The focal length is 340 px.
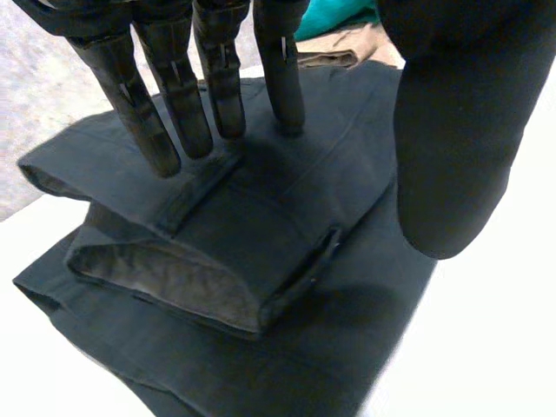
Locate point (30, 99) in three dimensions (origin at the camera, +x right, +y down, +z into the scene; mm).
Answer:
(-401, -181, 547)

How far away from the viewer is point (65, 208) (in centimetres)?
51.2

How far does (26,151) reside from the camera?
55.1 centimetres

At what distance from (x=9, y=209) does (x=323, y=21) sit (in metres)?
0.57

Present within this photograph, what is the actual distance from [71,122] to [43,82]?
7.3 centimetres

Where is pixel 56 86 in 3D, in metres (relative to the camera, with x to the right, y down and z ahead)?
(-0.376, -0.211, 0.571)

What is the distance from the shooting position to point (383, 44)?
0.47 metres

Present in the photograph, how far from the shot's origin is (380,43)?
0.47 metres

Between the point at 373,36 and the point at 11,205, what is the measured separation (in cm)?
61.5

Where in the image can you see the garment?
(261, 261)

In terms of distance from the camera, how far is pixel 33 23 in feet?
1.76

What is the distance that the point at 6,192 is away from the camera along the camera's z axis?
0.54 metres

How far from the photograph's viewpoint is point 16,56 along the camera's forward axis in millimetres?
527

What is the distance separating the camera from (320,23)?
1.618 feet

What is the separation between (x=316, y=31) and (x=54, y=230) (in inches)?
18.65
